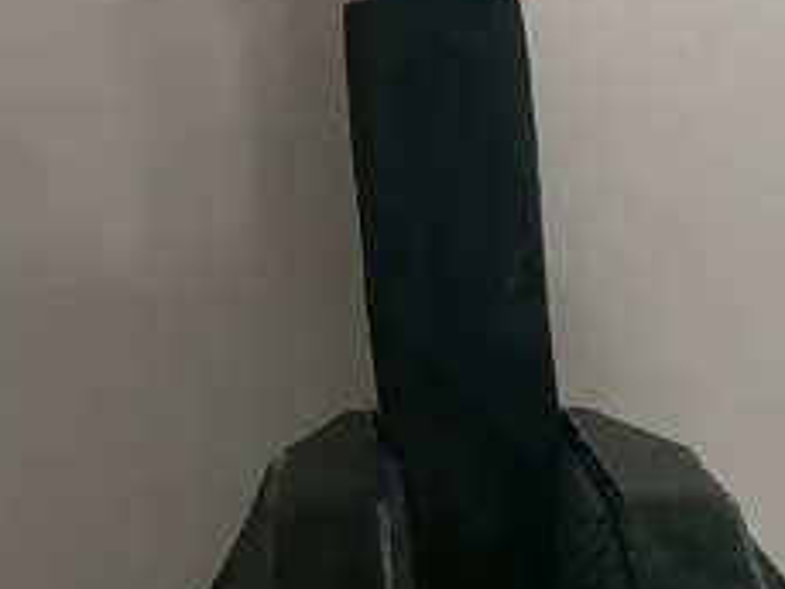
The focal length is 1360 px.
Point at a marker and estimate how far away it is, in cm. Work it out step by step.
Pixel: (443, 145)
Edge pixels: (382, 400), (552, 385)
Span in the image = sqrt((552 - 382)^2 + (400 - 385)^2) = 171 px
Physical span: about 1.2 cm
Depth = focal length * physical span / span in the image = 1360 * 1.2 / 171 = 9.5 cm
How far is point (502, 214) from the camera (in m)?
0.093
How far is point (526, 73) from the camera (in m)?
0.096
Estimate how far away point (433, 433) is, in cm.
9.0
